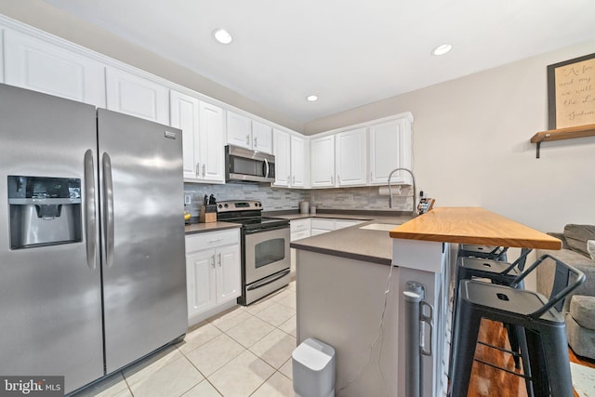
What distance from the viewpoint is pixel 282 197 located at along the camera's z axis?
3.79 metres

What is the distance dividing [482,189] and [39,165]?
4016mm

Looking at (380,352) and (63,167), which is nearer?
(380,352)

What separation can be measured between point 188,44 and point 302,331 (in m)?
2.77

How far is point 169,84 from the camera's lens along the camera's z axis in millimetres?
2025

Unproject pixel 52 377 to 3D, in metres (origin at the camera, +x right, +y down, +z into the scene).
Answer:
(-1.36, 1.00, 1.12)

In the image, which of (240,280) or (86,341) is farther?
(240,280)

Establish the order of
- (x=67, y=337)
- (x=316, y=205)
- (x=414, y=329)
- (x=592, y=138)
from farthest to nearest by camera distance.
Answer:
1. (x=316, y=205)
2. (x=592, y=138)
3. (x=67, y=337)
4. (x=414, y=329)

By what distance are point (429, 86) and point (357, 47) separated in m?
1.46

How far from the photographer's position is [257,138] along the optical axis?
290 cm

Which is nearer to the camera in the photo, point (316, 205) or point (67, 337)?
point (67, 337)

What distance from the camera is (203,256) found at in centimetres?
197

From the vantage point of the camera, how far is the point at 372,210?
3.46 m

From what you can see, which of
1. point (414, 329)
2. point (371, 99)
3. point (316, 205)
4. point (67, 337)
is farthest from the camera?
point (316, 205)

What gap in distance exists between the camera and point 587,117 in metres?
2.03

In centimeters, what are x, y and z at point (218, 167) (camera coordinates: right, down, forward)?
(-95, -37, 246)

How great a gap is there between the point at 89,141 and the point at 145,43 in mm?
1505

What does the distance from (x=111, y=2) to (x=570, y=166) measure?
453cm

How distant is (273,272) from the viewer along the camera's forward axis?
261cm

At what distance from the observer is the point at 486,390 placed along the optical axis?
1.24 meters

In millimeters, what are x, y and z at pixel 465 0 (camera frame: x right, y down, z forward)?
(1323, -1561, 1596)

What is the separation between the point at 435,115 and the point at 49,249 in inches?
158

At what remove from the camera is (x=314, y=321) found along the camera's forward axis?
47.1 inches
